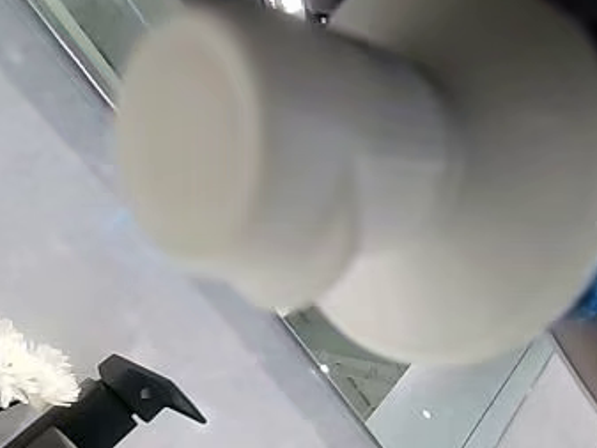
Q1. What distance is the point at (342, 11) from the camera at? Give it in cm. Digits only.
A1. 6.7

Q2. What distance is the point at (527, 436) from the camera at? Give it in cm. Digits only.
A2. 73.3

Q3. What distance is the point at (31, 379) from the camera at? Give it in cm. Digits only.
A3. 40.1

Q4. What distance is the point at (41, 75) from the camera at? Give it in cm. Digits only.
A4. 48.9

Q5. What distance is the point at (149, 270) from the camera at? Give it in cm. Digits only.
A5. 52.1

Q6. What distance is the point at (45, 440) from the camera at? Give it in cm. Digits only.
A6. 35.4

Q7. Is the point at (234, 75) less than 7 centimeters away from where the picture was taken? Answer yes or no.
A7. yes

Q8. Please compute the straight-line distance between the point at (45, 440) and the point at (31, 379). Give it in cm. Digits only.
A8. 6.0

